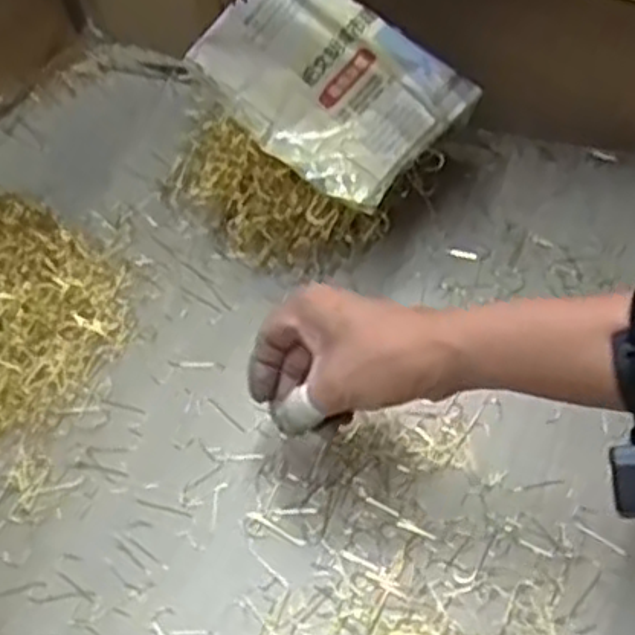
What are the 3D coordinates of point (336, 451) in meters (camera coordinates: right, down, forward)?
(0.012, 0.081, 0.556)

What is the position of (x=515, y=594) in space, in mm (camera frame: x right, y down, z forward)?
(108, 151, 497)

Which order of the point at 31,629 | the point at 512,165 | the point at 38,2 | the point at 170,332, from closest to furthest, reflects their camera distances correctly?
the point at 31,629 < the point at 170,332 < the point at 512,165 < the point at 38,2

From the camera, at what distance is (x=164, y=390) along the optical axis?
59.2 centimetres

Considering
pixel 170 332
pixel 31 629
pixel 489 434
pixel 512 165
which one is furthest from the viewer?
pixel 512 165

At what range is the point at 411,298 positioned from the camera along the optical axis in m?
0.632

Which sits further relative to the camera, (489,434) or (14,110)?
(14,110)

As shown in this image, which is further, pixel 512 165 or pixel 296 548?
pixel 512 165

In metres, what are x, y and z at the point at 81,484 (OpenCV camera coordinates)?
(-0.142, 0.101, 0.554)

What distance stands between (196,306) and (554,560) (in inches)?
11.39

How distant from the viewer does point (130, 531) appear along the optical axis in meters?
0.533

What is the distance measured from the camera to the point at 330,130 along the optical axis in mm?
585

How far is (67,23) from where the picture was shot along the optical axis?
2.653 ft

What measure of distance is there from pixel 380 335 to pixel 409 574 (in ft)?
0.466

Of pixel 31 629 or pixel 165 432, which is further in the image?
pixel 165 432

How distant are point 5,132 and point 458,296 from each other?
398 mm

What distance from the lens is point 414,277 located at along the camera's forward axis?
63.7 centimetres

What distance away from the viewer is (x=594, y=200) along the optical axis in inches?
26.67

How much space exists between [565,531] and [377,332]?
16.5 centimetres

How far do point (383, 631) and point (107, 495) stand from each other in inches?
7.18

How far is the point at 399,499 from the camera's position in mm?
539

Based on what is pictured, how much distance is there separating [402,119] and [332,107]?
45mm

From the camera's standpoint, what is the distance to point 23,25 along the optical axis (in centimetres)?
78.1
